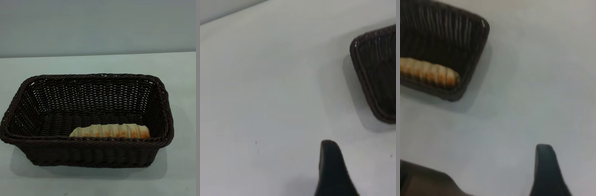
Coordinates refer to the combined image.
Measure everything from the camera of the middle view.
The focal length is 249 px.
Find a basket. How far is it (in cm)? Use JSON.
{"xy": [386, 78], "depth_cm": 56.2}
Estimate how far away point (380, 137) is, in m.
0.541
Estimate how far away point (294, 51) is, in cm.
63.5
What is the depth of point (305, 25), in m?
0.649
